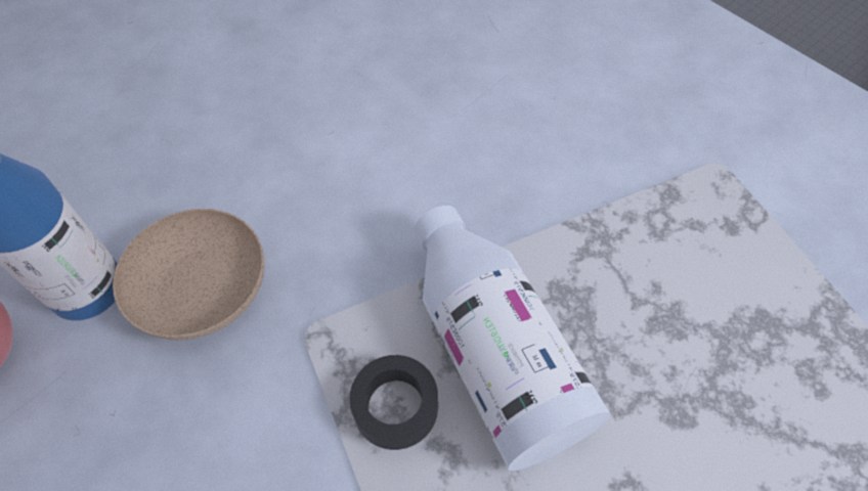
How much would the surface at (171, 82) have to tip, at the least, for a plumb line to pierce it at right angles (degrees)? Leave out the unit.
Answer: 0
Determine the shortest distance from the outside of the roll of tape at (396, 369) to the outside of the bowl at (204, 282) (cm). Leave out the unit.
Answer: 8.3
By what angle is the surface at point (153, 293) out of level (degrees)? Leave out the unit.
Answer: 23
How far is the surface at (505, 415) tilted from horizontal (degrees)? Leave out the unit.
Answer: 51
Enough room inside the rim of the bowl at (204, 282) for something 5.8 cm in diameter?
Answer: yes
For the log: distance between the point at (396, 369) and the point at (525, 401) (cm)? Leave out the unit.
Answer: 8.5
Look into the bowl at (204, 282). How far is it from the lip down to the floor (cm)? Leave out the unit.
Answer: 2.0
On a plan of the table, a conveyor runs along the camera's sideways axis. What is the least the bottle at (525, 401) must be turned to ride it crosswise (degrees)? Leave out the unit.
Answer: 24
